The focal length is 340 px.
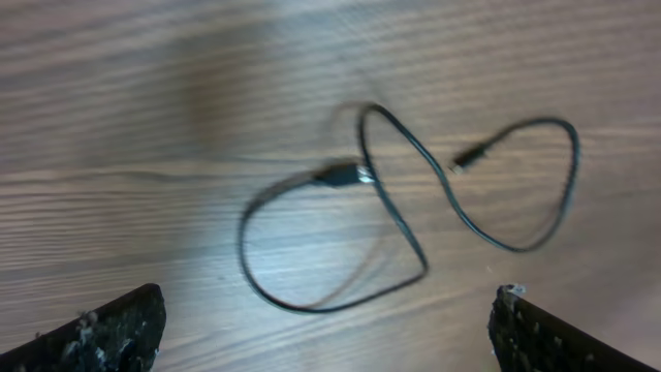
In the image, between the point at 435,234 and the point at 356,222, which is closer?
the point at 356,222

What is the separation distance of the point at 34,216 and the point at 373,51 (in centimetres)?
26.5

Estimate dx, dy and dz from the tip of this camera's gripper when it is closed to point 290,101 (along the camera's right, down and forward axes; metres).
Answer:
(-0.028, -0.093, 0.141)

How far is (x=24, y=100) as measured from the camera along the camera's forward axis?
206mm

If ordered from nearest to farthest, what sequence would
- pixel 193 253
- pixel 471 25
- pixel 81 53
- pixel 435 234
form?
pixel 81 53 < pixel 471 25 < pixel 193 253 < pixel 435 234

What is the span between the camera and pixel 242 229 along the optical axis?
0.880 feet

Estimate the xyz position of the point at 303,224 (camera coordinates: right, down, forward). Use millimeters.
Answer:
(-23, 31, 276)

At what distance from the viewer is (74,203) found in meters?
0.236

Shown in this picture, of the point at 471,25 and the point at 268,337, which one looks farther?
the point at 268,337

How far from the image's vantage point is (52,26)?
0.194 m

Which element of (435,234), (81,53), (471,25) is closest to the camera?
(81,53)

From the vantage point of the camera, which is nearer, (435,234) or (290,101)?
(290,101)

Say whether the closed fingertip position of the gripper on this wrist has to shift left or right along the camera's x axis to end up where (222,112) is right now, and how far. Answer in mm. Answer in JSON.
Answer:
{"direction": "left", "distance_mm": 74}

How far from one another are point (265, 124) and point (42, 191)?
0.160 metres

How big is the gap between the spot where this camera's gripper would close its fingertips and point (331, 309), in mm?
237

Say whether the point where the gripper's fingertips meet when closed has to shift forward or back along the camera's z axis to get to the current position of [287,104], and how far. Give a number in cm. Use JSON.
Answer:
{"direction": "forward", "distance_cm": 14.1}

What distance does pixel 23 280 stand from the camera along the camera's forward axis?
0.251m

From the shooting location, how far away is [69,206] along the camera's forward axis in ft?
0.773

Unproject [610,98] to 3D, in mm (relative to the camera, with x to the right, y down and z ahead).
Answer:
(238, -75, 283)

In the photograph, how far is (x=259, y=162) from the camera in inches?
9.82

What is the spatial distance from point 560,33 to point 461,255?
0.201 meters

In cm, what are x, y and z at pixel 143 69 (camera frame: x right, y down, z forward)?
(-12.0, -7.4, 21.1)

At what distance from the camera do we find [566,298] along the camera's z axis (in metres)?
0.376

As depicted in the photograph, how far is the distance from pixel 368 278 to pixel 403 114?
15.2cm

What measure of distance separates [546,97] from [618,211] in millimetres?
164

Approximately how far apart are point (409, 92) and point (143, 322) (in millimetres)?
222

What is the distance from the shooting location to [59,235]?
9.54 inches
